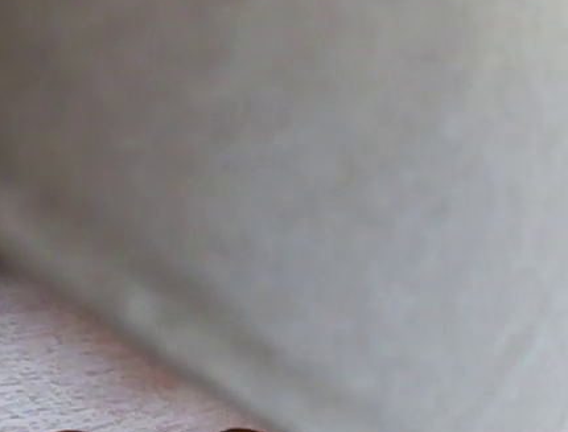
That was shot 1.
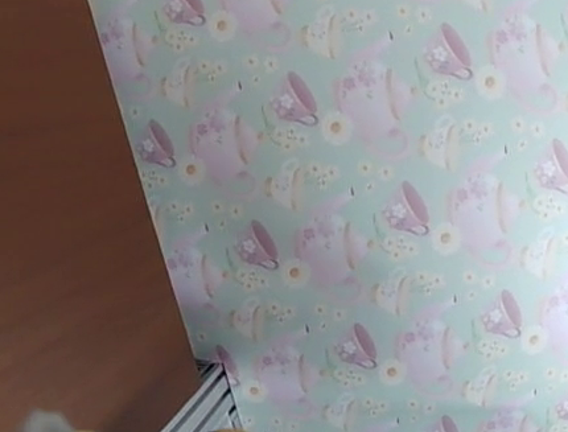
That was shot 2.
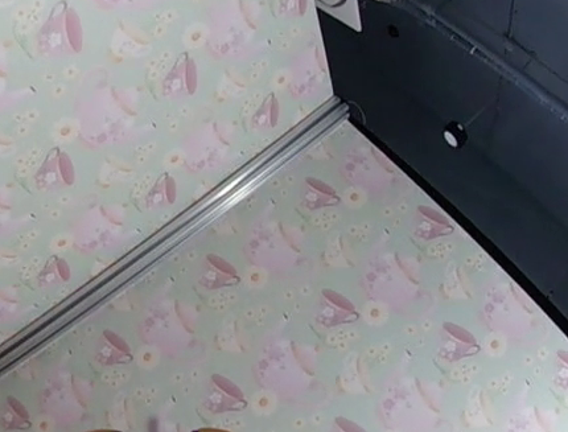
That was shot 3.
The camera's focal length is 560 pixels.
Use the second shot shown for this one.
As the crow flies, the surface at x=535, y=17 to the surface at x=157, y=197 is 54.5 centimetres.
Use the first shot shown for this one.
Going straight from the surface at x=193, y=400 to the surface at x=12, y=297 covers 8.5 centimetres.
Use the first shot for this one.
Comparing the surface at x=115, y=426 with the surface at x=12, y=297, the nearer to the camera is the surface at x=12, y=297.
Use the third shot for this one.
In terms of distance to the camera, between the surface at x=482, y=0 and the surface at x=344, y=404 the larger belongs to the surface at x=482, y=0.
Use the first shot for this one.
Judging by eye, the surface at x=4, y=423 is 16.6 centimetres from the camera.
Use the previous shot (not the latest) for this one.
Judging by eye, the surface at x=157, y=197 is 74.0 centimetres from the camera.
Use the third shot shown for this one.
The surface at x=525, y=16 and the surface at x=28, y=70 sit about 295.2 centimetres from each other.
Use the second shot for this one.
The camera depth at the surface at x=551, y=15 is 56.6 centimetres.
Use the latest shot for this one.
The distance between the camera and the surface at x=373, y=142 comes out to 96.0 centimetres.
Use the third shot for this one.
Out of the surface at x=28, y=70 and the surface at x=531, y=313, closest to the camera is the surface at x=28, y=70.
